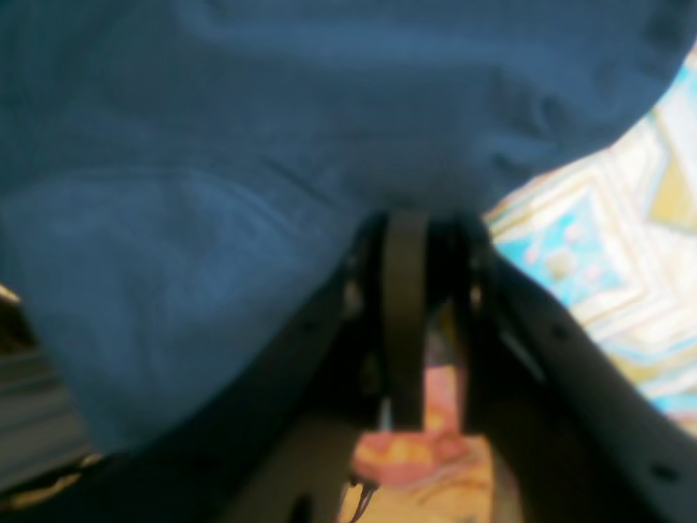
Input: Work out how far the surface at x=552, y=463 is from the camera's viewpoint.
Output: About 6.7 cm.
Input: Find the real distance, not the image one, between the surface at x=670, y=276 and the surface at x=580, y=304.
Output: 2.6 cm or so.
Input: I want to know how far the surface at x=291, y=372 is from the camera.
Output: 7.5 cm or so.
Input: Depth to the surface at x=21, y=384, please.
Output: 35.7 cm.
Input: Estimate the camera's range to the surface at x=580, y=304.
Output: 14.2 cm.
